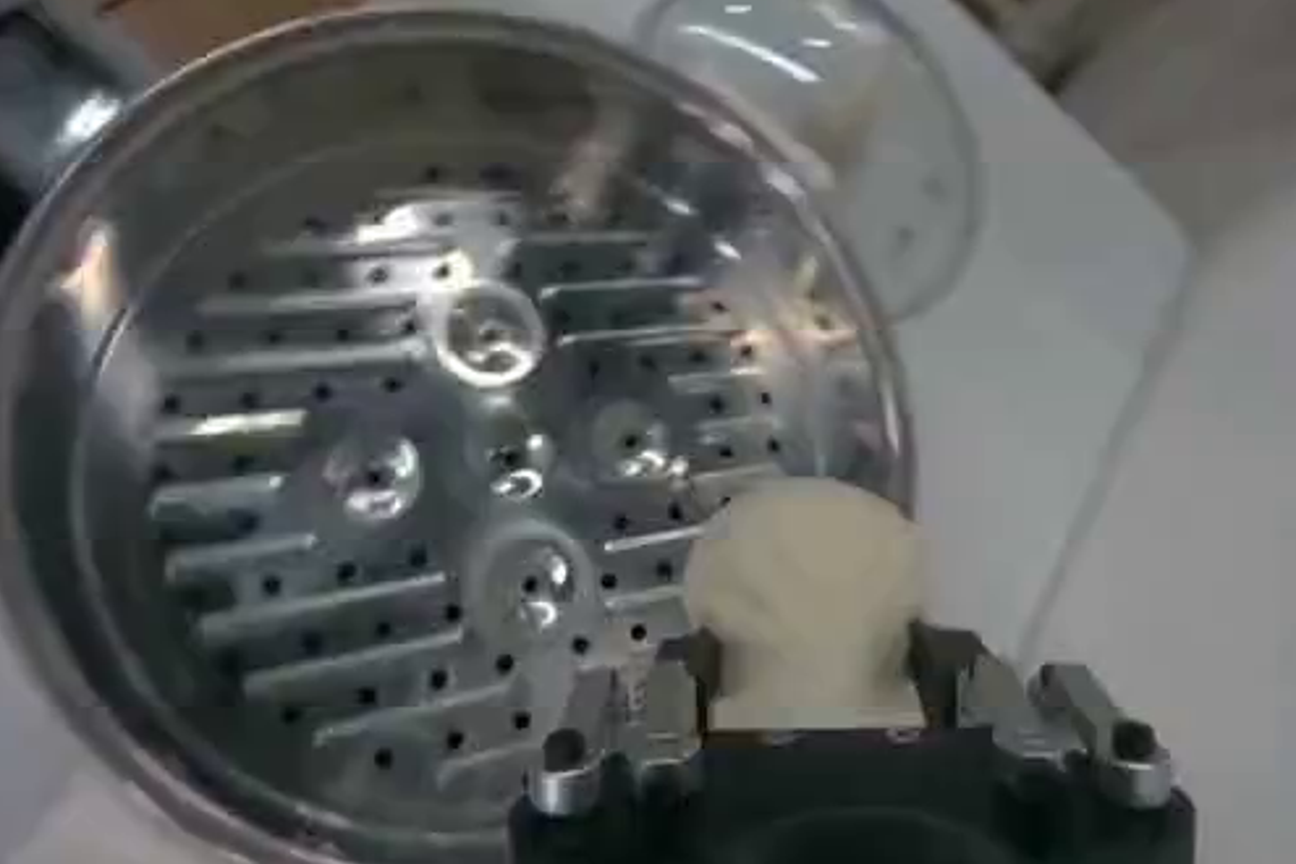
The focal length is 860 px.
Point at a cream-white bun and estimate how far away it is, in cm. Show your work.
Location: (802, 595)
Edge pixels: (689, 603), (922, 603)
Span in pixels = 922 - 689 = 233 px
True span ≈ 5.1 cm
Depth = focal length × true span / span in pixels = 860 × 5.1 / 233 = 18.8 cm
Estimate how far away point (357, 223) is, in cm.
34.2
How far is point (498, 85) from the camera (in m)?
0.338
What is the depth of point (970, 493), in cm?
61.1
